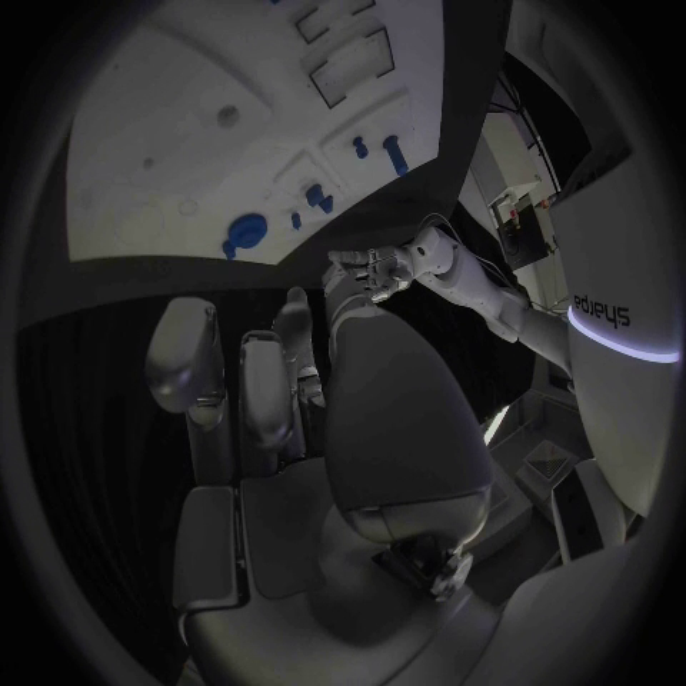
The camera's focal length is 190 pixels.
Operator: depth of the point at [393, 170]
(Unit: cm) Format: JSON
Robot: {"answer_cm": 25.8}
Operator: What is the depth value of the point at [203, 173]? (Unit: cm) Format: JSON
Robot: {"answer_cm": 12.8}
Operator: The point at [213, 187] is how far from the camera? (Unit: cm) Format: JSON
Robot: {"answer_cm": 15.2}
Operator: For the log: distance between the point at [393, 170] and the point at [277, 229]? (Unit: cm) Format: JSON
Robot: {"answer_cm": 21.0}
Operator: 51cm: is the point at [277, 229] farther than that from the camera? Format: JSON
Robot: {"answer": false}
